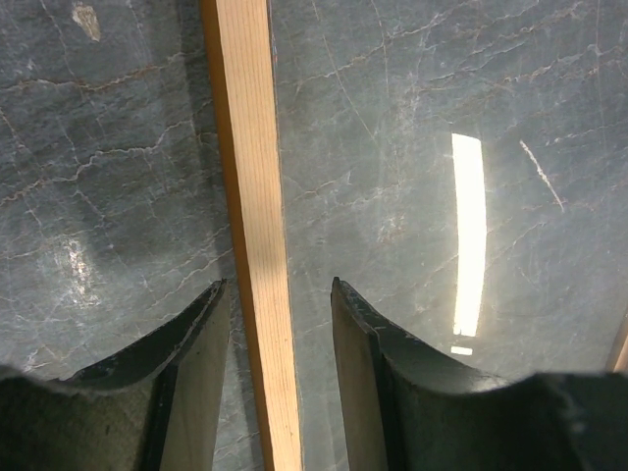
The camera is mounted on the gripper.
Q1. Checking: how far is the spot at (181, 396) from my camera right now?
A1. 7.5 cm

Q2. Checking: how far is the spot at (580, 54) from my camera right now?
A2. 21.7 cm

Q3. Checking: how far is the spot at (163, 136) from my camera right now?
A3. 14.2 cm

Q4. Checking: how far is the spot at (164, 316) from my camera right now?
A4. 16.9 cm

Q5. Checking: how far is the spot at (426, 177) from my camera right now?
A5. 20.3 cm

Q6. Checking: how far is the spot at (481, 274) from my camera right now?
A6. 25.2 cm

